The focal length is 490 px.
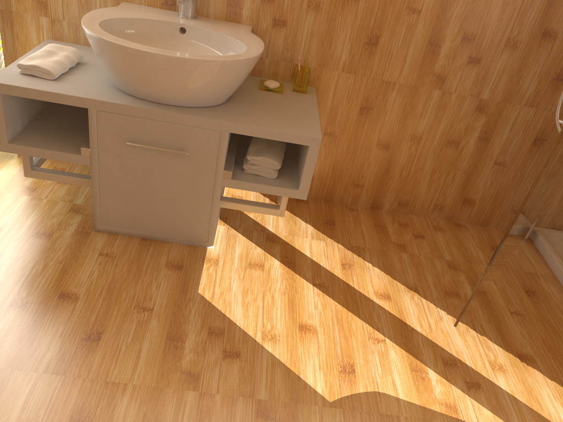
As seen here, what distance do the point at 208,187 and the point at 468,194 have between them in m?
1.34

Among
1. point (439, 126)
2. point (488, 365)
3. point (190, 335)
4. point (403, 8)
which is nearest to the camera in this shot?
point (190, 335)

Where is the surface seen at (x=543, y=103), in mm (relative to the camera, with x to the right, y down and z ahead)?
(1158, -477, 2155)

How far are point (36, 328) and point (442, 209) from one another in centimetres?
189

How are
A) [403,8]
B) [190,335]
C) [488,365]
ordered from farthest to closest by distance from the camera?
1. [403,8]
2. [488,365]
3. [190,335]

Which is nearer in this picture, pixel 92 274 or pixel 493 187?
pixel 92 274

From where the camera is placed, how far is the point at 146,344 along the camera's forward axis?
1.56 meters

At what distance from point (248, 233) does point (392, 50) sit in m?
0.98

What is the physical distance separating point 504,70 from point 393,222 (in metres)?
0.84

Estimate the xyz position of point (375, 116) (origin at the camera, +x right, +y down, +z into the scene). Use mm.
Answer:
(425, -428, 2198)

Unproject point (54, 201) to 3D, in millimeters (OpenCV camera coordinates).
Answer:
(-963, -38, 2065)

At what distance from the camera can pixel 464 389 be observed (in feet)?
5.40

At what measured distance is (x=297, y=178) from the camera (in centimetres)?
191

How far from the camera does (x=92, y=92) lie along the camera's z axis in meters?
1.68

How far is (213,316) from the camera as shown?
171cm

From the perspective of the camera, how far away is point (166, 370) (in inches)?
59.0

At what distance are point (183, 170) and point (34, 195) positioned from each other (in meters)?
0.75

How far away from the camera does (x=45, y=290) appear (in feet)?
5.47

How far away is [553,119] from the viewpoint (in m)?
2.20

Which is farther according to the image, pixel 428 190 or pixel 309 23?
pixel 428 190

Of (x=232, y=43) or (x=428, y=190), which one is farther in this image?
(x=428, y=190)

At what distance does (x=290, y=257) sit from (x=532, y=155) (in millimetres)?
1264

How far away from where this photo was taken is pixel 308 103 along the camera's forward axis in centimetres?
197
